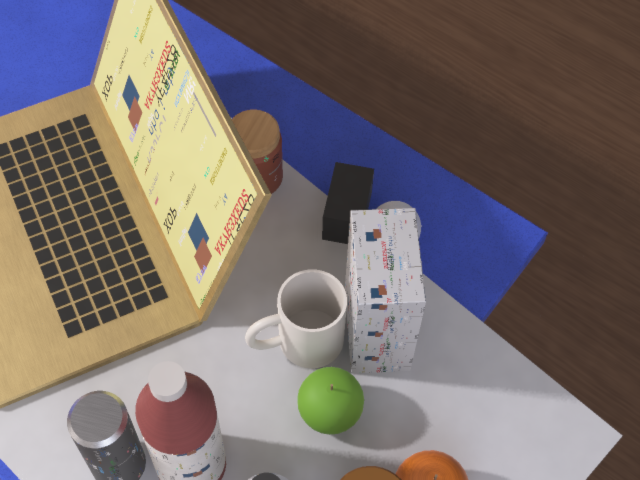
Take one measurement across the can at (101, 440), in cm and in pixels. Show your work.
Actual size ≈ 5.0 cm
Endpoints: (79, 450), (133, 428)
Size in pixels = √((133 − 79)² + (450 − 428)²) = 58 px
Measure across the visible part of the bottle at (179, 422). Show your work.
Actual size ≈ 6.5 cm
Endpoints: (141, 430), (217, 415)
Size in pixels = √((217 − 141)² + (430 − 415)²) = 77 px
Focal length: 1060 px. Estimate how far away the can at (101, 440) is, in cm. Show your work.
Depth = focal length × actual size ÷ size in pixels = 1060 × 5.0 ÷ 58 = 91.4 cm
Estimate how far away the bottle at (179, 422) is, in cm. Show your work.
Depth = focal length × actual size ÷ size in pixels = 1060 × 6.5 ÷ 77 = 89.5 cm
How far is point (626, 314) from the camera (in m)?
2.05
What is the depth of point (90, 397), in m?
0.94
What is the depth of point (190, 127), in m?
1.06
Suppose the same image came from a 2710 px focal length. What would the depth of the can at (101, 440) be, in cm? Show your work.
Depth = focal length × actual size ÷ size in pixels = 2710 × 5.0 ÷ 58 = 233.6 cm
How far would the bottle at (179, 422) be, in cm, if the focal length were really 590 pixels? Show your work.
Depth = focal length × actual size ÷ size in pixels = 590 × 6.5 ÷ 77 = 49.8 cm
